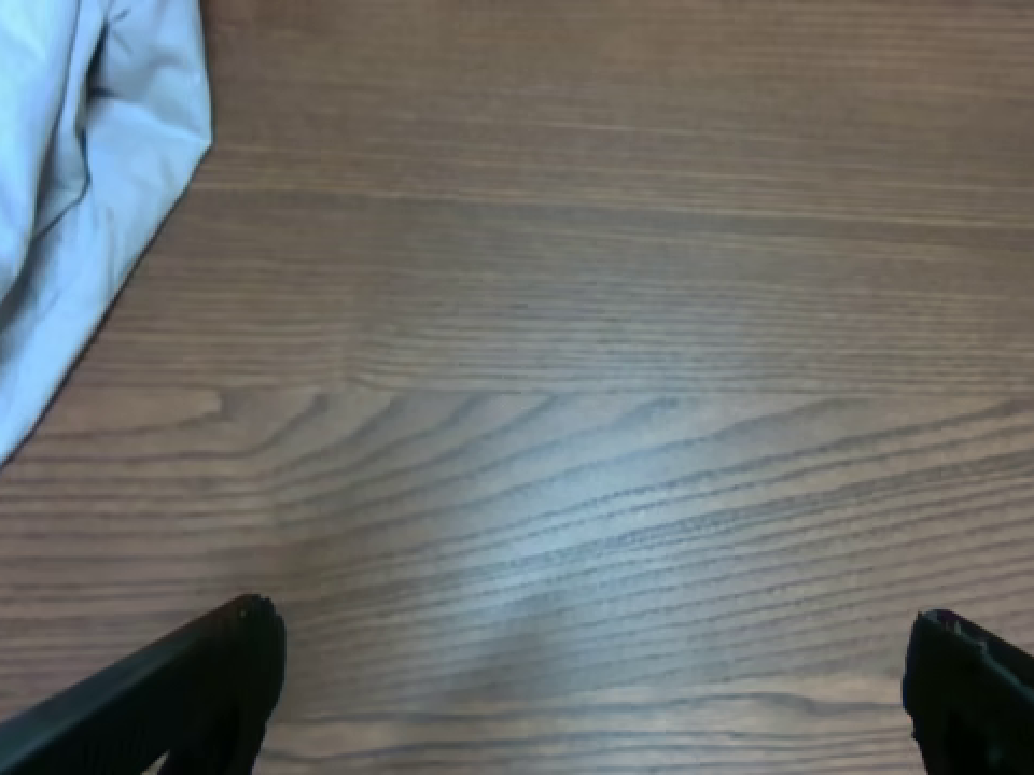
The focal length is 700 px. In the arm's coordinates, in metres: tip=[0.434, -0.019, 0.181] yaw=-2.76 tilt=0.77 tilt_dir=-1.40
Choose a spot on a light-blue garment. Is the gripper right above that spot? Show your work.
Light-blue garment: pixel (59, 85)
Where the gripper would land: (498, 611)
Gap right in the image ≈ -0.170 m
Gap up in the image ≈ 0.181 m
Image right, in the arm's axes = (cos(yaw), sin(yaw)) = (cos(-2.76), sin(-2.76)) = (-0.928, -0.372)
Image up, in the arm's axes = (-sin(yaw), cos(yaw)) = (0.372, -0.928)
Move = gap right × image right + gap up × image up = -0.170 × (-0.928, -0.372) + 0.181 × (0.372, -0.928) = (0.225, -0.105) m
Goal = tip + move = (0.434, -0.019) + (0.225, -0.105) = (0.659, -0.124) m
Length of the move = √(0.225² + (-0.105)²) = 0.248 m
Lined up (within 0.02 m)? 0.248 ≥ 0.02, so no
